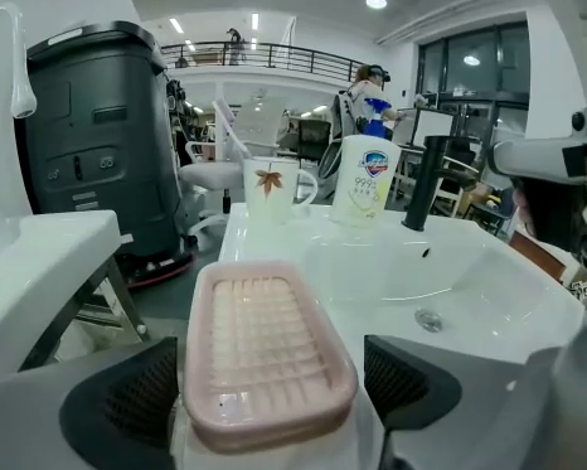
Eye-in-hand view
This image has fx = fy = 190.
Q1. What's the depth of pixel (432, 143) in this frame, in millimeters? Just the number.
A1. 291

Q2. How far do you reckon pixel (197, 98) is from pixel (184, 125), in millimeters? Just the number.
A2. 4083

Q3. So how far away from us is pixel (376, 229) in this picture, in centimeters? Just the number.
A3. 32.0

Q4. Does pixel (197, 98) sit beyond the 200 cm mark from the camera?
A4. yep

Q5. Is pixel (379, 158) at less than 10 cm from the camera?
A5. nope

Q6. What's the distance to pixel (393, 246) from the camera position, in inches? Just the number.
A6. 11.4

